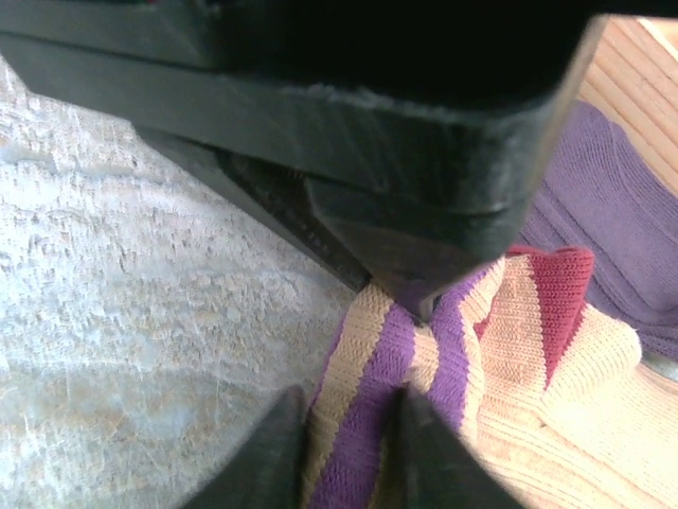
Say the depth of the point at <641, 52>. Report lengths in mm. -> The point at <641, 52> sits about 177mm away.
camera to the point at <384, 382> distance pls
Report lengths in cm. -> Estimated at 8.6cm.
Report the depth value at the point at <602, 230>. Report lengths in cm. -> The camera is 17.6cm from the point at <602, 230>.
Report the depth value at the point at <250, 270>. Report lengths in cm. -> Roughly 11.9cm from the viewpoint.
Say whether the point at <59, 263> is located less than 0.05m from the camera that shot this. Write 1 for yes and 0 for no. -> 0
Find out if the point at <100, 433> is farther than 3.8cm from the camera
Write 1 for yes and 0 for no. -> 1
